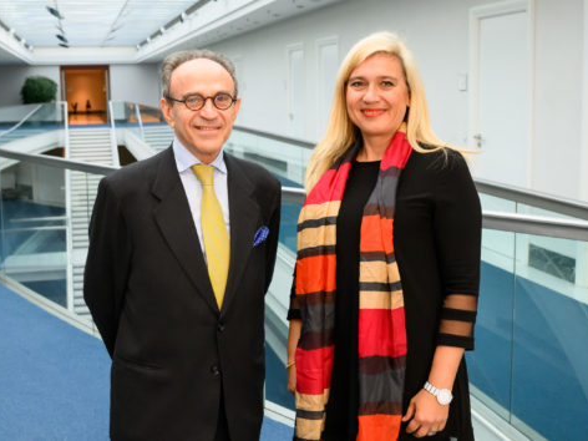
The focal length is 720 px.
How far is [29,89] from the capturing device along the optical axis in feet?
106

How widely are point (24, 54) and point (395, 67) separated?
1152 inches

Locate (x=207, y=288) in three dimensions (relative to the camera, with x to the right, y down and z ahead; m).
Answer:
(-0.19, 0.15, 1.62)

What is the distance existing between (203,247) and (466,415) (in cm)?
73

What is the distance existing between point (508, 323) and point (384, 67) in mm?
1312

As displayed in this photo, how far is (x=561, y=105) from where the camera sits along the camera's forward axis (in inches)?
256

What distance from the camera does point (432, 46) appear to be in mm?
8890

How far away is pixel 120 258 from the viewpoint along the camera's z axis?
1669mm

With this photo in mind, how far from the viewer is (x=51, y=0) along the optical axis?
16.3 meters

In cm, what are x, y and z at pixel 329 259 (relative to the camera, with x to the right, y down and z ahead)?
(8, 9, 167)

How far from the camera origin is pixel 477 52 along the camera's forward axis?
7921 millimetres

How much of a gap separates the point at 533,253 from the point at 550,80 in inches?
184

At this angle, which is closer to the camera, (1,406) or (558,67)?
(1,406)

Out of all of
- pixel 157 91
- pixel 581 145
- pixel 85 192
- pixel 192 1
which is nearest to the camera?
pixel 85 192

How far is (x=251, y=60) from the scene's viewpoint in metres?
18.0

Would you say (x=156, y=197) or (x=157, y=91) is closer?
(x=156, y=197)

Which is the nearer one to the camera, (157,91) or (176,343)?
(176,343)

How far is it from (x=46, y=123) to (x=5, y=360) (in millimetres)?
20216

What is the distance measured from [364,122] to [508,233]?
41.9 inches

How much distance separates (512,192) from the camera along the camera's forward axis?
4725mm

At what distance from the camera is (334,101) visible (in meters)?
1.78

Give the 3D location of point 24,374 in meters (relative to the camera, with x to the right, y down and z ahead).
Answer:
(-1.35, 0.77, 3.66)

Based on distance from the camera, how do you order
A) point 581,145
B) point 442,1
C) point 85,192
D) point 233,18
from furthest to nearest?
point 233,18 → point 442,1 → point 581,145 → point 85,192
